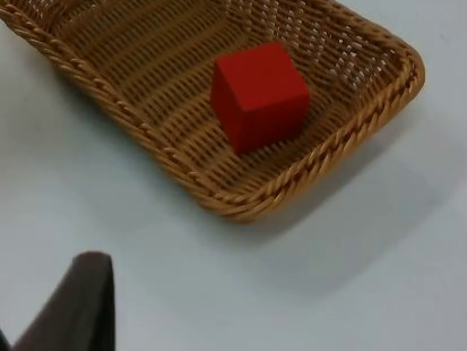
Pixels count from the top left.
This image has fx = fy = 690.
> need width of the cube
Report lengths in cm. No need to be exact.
about 7 centimeters
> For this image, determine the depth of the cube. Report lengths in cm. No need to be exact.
about 45 centimeters
